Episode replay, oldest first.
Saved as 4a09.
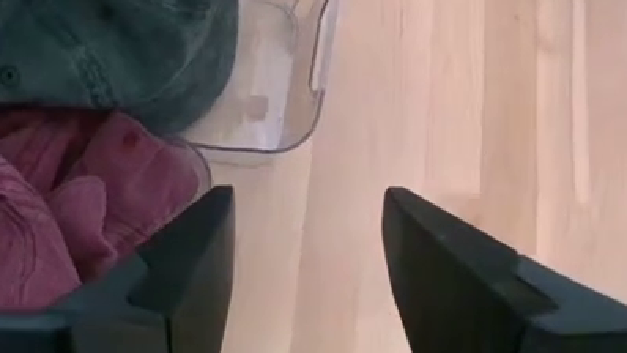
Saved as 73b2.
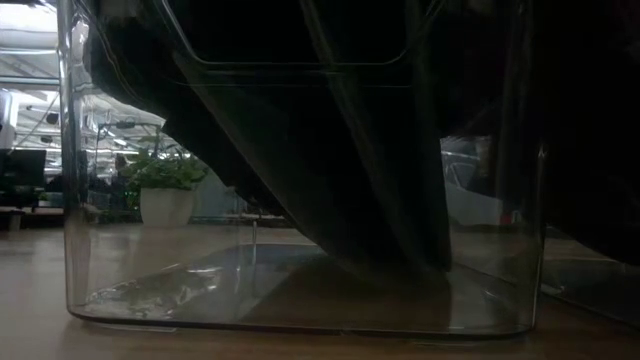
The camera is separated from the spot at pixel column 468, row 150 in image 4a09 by 0.434m.
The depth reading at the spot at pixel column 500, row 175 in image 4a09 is 0.435m.
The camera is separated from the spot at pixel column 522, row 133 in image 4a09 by 0.446m.
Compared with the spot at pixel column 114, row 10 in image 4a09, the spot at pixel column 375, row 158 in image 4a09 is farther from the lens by 0.170m.
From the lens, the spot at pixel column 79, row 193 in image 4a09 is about 0.215m away.
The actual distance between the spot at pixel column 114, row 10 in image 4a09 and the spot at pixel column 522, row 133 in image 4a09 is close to 0.343m.
